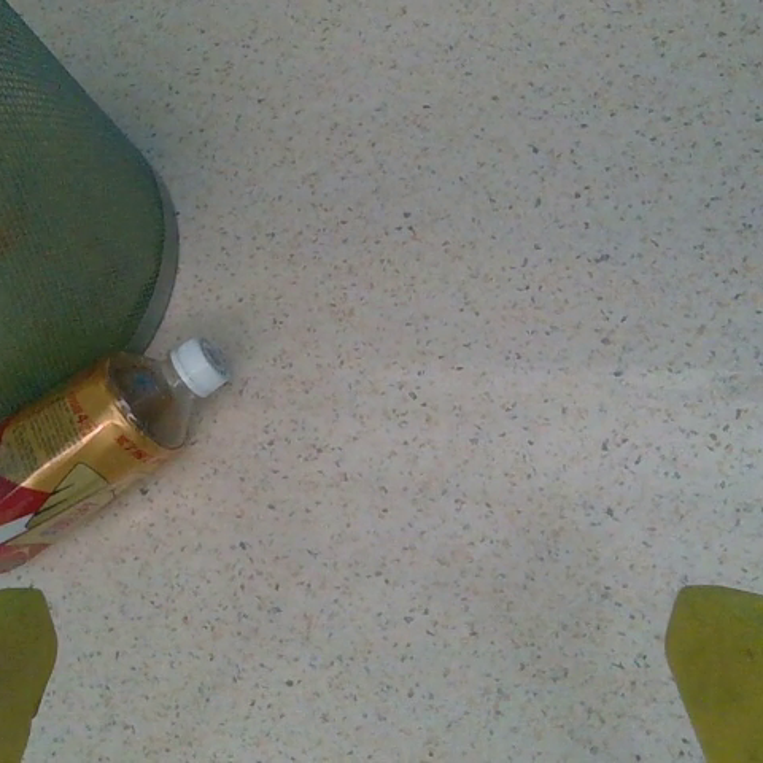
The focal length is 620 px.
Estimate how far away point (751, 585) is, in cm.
27.1
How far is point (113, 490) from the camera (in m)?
0.334
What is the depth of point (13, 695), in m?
0.084
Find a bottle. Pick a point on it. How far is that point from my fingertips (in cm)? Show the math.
Where the fingertips would meet: at (358, 619), depth ≈ 9.3 cm
Bottle: at (62, 463), depth ≈ 31.1 cm
Ahead = object depth − fingertip depth = 31.1 − 9.3 = 21.8 cm
Right of the fingertips ≈ -14.5 cm
Down from the fingertips ≈ 0.3 cm
Total distance = √(ahead² + right² + down²) = √(21.8² + (-14.5)² + 0.3²) = 26.2 cm
